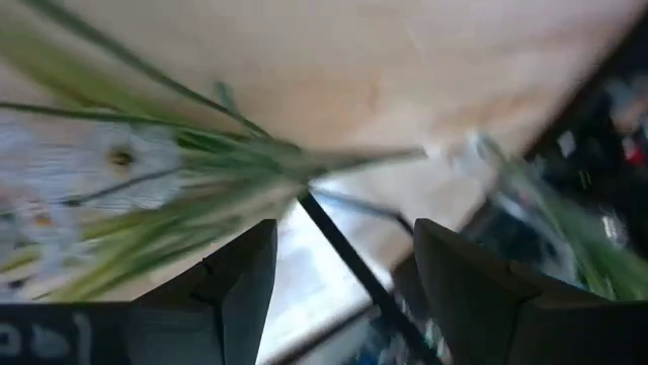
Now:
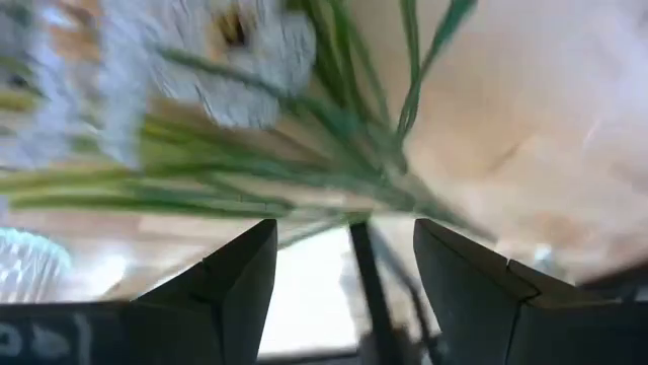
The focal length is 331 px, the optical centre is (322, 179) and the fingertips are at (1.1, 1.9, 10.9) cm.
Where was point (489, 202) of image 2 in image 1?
[394, 129]
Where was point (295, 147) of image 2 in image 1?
[209, 186]
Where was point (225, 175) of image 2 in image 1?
[180, 225]
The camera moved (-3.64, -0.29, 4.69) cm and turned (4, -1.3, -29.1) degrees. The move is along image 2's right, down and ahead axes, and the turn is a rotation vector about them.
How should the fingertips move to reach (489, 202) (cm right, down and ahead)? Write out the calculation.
Match in image 1: (394, 129)
Lens distortion: small
Without the rotation = (394, 129) rotated by (-4, 1.3, 29.1) degrees = (411, 194)
Shift in x = 411 − 489 = -78 px
Pixels from centre = 411 − 322 = 89 px
Depth = (focal length × move right − pixels from centre × move ahead) / shift = (331 × (-3.64) − 89 × 4.69) / (-78) = (-1204.84 − 417.41) / (-78) = -1622.25 / (-78) = 20.8 cm
Right of the camera = (x − centre x) × depth / focal length = (489 − 322) × 20.8 / 331 = 10.5 cm
Down from the camera = (y − centre y) × depth / focal length = (202 − 179) × 20.8 / 331 = 1.4 cm
From the fingertips = (right, down, depth) − fingertips = (10.5, 1.4, 20.8) − (1.1, 1.9, 10.9) = (9.4, -0.5, 9.9) cm
Is that point where the fingertips would close? no
